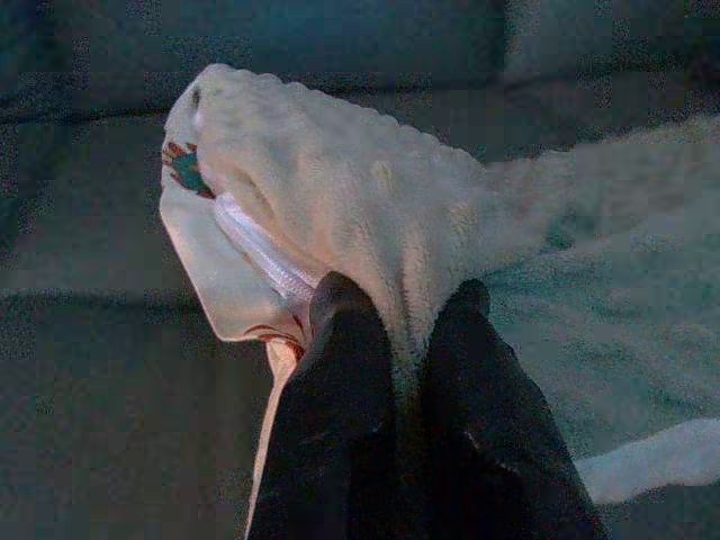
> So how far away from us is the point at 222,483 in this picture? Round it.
About 22 centimeters.
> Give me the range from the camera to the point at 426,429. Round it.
About 7 centimeters.
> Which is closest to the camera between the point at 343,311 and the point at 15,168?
The point at 343,311.
